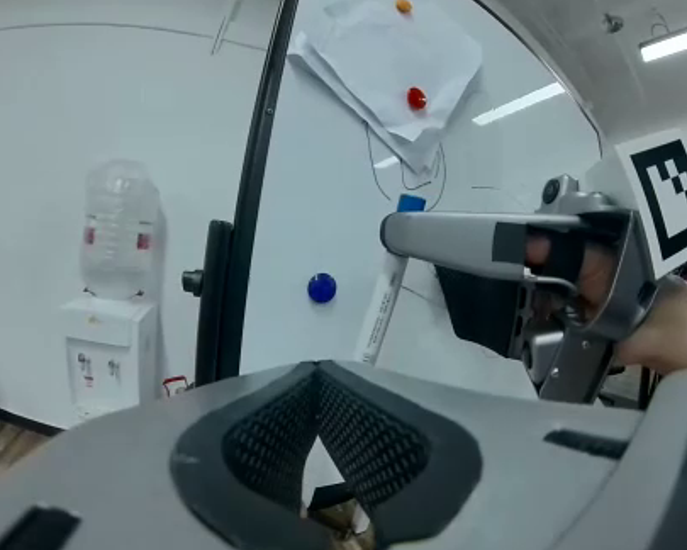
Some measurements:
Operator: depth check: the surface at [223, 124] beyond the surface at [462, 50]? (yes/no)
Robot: yes
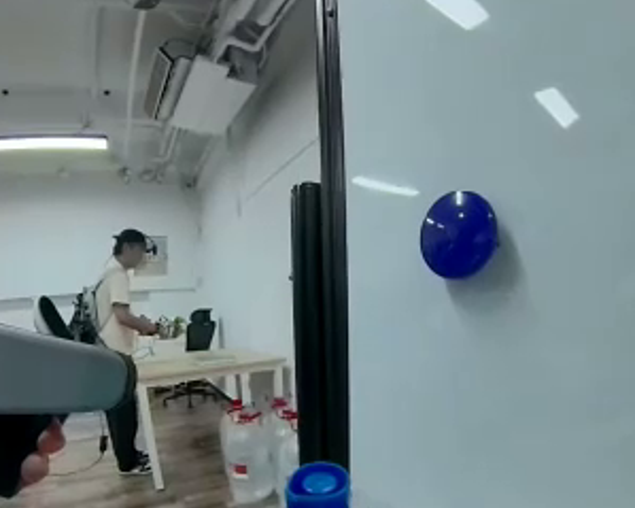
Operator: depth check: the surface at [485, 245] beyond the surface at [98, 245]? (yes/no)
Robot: no
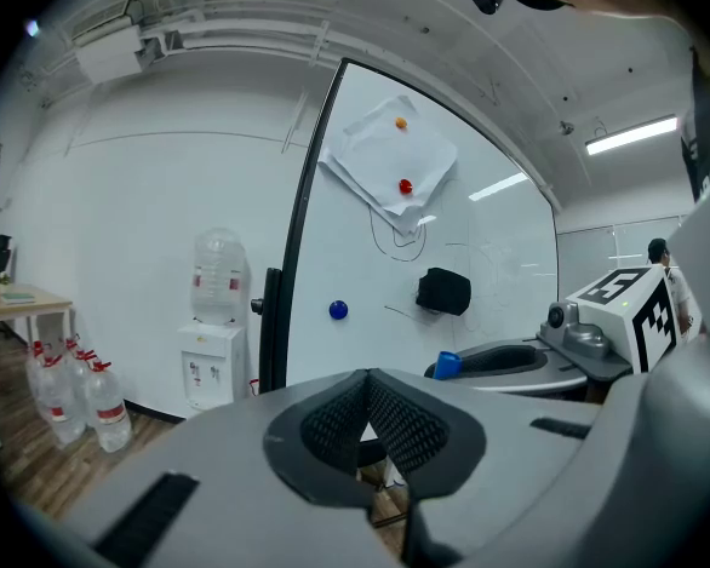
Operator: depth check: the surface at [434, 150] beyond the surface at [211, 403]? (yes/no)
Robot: no
